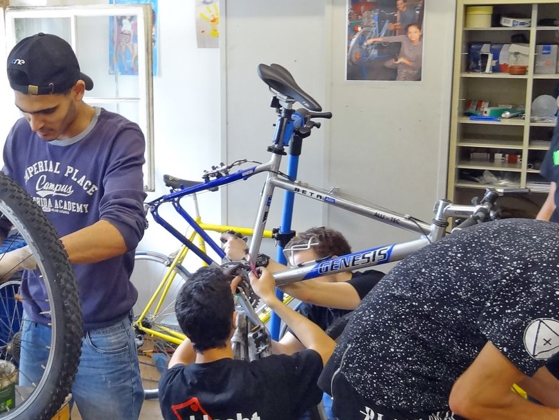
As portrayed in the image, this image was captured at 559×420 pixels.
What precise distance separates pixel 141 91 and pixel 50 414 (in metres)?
2.42

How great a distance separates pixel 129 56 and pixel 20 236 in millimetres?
2456

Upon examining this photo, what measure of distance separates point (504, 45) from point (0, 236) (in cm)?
239

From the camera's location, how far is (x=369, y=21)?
339cm

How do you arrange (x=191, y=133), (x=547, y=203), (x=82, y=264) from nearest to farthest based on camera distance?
1. (x=82, y=264)
2. (x=547, y=203)
3. (x=191, y=133)

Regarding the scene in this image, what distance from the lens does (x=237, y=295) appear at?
281cm

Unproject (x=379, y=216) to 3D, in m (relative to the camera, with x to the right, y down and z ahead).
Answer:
(0.32, 0.02, 2.75)

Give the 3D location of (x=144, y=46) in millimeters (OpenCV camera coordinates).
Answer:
(-590, -708, 3523)

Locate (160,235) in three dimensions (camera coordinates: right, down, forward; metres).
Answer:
(-0.62, 0.13, 4.16)

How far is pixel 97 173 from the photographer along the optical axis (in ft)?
5.58

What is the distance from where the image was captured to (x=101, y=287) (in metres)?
1.72

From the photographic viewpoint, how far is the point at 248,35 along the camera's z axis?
3.56m

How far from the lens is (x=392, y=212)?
128 inches

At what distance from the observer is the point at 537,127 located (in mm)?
3555

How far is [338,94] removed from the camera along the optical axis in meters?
3.50

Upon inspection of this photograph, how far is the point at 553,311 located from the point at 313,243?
1.51 meters

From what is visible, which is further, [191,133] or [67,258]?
[191,133]

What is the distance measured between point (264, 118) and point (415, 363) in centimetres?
219

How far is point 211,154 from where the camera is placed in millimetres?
4101

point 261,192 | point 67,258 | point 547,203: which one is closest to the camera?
point 67,258

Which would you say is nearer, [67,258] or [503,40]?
[67,258]

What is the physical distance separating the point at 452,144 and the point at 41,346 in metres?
2.15

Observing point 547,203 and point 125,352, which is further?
point 547,203
